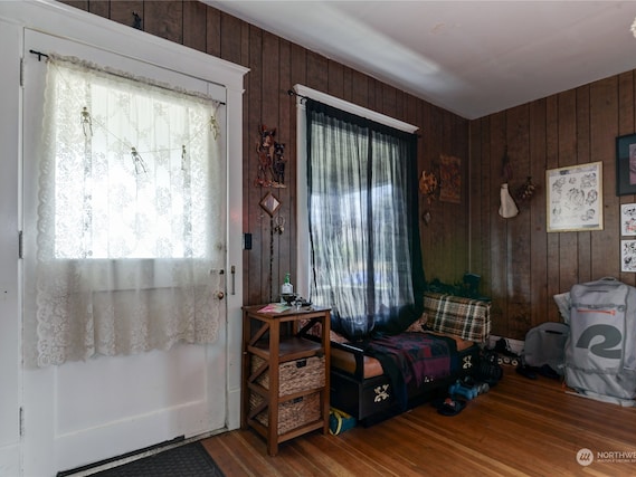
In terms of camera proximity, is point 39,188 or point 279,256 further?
point 279,256

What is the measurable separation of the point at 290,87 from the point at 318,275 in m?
1.42

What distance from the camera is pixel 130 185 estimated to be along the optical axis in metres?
1.89

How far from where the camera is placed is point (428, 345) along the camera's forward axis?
2770mm

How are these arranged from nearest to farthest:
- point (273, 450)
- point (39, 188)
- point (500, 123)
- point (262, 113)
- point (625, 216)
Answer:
point (39, 188), point (273, 450), point (262, 113), point (625, 216), point (500, 123)

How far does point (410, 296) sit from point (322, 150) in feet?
5.22

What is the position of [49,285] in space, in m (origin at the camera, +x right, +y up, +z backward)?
(-1.28, -0.22, -1.66)

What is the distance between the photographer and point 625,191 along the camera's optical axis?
323cm

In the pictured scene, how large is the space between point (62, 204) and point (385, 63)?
8.40 ft

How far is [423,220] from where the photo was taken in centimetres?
373

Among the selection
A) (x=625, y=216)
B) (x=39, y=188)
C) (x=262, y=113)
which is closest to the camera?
(x=39, y=188)

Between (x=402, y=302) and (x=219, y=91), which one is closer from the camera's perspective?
(x=219, y=91)

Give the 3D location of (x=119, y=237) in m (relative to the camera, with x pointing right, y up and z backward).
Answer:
(-1.05, 0.01, -1.85)

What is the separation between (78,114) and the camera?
174 centimetres

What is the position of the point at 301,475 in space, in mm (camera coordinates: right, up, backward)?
(-88, -1208, -1825)

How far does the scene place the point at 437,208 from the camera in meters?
3.91

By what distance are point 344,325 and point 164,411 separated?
1.37 metres

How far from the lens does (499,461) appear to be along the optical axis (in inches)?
78.1

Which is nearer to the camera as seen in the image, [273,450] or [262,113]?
[273,450]

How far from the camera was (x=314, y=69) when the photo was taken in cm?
280

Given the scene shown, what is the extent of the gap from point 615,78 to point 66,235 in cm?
442

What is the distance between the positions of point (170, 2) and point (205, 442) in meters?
2.61

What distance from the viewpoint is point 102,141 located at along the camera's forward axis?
1803mm
